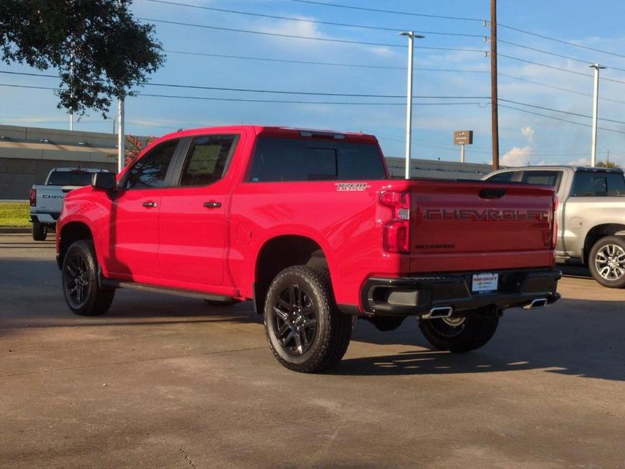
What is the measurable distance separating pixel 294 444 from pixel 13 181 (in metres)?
52.3

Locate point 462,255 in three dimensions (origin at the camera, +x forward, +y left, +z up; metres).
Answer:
(6.30, -1.14, -0.16)

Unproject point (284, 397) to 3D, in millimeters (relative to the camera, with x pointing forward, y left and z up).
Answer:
(5887, 196, -1155)

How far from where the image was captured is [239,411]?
5500 millimetres

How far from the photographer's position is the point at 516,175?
1480 centimetres

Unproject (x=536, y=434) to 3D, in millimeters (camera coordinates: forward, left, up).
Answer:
(5145, -1388, -1239)

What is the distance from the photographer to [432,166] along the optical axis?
70.4 m

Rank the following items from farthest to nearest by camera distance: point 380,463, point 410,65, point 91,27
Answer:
1. point 410,65
2. point 91,27
3. point 380,463

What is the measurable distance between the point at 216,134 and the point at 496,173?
336 inches

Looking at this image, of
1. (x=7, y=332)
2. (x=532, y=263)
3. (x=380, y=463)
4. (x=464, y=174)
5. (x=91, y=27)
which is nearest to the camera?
(x=380, y=463)

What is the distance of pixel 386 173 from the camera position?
8477mm

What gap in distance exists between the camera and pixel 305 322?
6.64 m

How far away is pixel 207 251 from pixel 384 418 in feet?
9.34

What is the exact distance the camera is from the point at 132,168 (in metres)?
8.83

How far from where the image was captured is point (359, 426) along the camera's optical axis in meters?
5.21

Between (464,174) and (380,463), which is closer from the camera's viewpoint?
(380,463)

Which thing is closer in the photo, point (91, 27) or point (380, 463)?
point (380, 463)

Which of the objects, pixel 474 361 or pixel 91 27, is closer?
pixel 474 361

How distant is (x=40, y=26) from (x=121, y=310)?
13111 mm

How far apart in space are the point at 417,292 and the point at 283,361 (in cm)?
144

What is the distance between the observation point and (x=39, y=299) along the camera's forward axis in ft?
35.0

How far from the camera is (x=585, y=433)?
5.20 meters

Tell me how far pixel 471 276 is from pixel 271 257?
5.97 ft
